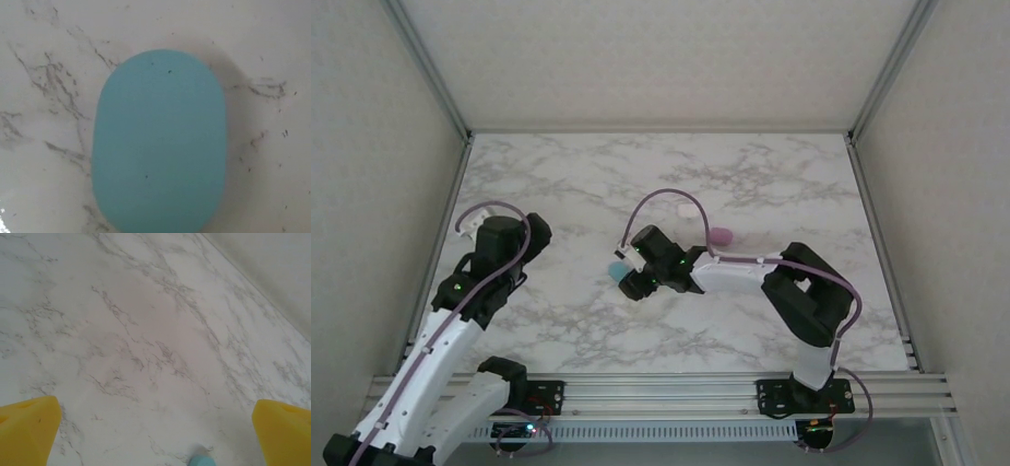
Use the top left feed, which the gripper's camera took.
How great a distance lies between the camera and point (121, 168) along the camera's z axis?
0.363 ft

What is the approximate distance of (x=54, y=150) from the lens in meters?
0.136

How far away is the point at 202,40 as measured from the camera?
0.455 feet

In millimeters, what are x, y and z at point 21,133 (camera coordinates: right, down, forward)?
(-51, 6, 140)

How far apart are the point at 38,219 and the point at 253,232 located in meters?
0.077

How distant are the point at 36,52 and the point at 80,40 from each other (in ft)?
0.061

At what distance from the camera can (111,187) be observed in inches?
4.35

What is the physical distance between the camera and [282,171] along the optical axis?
0.123 meters

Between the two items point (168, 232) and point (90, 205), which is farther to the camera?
point (90, 205)

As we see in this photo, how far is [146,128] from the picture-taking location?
0.367 feet

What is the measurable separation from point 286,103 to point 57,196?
0.295ft

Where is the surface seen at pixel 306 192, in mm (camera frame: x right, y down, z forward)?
(52, 26, 121)

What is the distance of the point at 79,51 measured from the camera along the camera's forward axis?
0.474ft

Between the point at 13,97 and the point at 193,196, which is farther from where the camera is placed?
the point at 13,97

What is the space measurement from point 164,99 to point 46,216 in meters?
0.062

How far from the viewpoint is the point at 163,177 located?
0.108 m

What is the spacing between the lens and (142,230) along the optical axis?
0.109 meters

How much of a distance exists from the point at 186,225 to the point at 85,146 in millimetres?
50

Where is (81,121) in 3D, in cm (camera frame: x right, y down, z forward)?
(-2.8, 0.2, 13.8)

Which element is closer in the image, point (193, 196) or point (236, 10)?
point (193, 196)

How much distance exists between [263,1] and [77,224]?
0.357 feet
